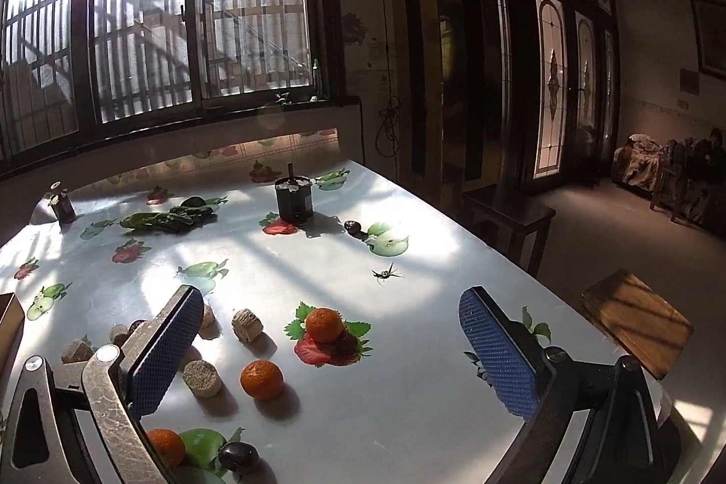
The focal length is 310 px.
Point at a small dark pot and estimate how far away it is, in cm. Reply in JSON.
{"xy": [294, 201], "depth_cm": 48.7}
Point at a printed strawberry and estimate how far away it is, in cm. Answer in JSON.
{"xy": [313, 352], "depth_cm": 25.0}
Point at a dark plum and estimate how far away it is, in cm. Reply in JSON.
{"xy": [239, 455], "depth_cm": 14.0}
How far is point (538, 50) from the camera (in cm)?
183.0
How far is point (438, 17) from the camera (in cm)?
110.5
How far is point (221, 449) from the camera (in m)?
0.144
